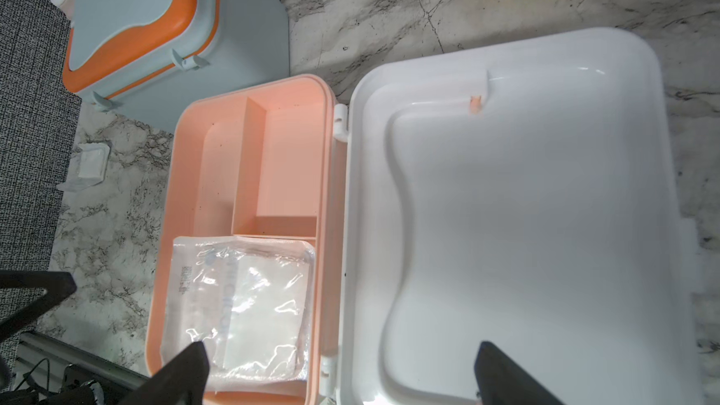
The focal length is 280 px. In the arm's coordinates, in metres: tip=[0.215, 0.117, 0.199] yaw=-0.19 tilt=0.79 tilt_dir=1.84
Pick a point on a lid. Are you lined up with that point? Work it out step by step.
Lid: pixel (513, 240)
Spot straight below the gripper: (401, 321)
Gap right in the image: about 0.067 m
Gap up in the image: about 0.047 m
Image right, in the arm's axes = (cos(yaw), sin(yaw)) = (cos(-0.19), sin(-0.19)) = (0.982, -0.189)
Image up, in the arm's axes = (-sin(yaw), cos(yaw)) = (0.189, 0.982)
Move = gap right * image right + gap up * image up = 0.067 * (0.982, -0.189) + 0.047 * (0.189, 0.982) = (0.075, 0.033) m
New position = tip + move = (0.215, 0.117) + (0.075, 0.033) = (0.290, 0.150) m
Length of the move = sqrt(0.075^2 + 0.033^2) = 0.082 m
Lined up (within 0.02 m)? 0.082 >= 0.02, so no
